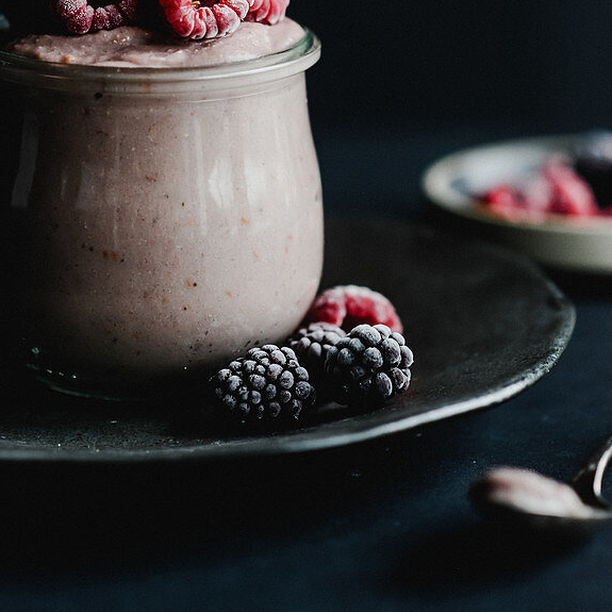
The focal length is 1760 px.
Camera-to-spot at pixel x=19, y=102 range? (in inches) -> Roughly 15.3 in.
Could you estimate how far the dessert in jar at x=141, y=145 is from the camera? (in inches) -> 15.0 in from the camera.
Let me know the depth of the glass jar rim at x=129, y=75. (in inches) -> 14.7 in from the camera.
